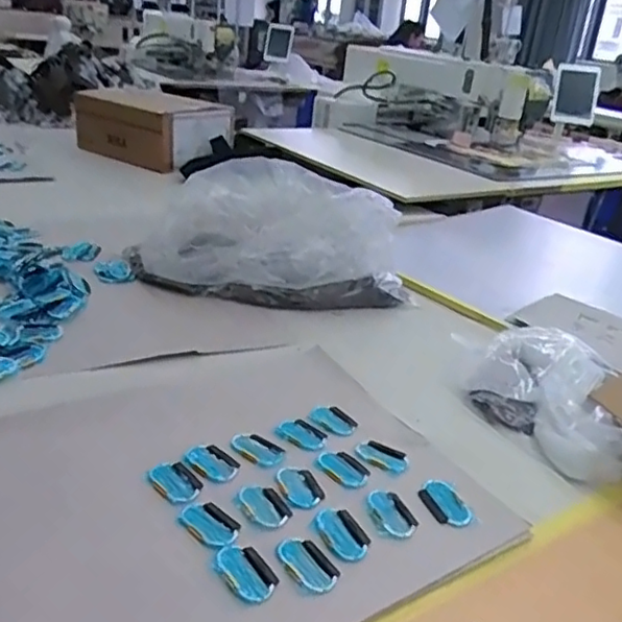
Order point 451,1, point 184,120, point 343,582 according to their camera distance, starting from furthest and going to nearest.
point 451,1 → point 184,120 → point 343,582

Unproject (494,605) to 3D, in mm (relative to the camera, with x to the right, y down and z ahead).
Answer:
(152, 245, 552)

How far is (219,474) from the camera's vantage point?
650mm

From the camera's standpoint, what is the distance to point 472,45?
2.627 meters

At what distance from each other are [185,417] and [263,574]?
223 millimetres

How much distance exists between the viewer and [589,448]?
71.6cm

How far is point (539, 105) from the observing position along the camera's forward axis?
196.6 cm

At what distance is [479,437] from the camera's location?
2.537ft

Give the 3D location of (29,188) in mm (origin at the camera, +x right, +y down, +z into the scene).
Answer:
(-629, -274, 1484)

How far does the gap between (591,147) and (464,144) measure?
2.139 feet

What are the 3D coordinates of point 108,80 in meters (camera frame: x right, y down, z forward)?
(-0.636, -0.721, 2.079)

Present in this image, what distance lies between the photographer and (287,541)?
575 millimetres

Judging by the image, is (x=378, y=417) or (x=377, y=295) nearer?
(x=378, y=417)

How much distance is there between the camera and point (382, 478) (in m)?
0.672

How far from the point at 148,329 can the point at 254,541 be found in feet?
1.727

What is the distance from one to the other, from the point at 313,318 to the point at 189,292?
20.1 centimetres

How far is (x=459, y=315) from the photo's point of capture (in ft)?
3.659

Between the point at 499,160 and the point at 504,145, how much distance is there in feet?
0.521

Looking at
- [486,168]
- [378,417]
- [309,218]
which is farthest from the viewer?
[486,168]

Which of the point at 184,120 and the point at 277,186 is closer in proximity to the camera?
the point at 277,186

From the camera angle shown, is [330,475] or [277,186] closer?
[330,475]

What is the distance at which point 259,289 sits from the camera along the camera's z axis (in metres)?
1.023

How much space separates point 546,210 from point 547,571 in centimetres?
219.0
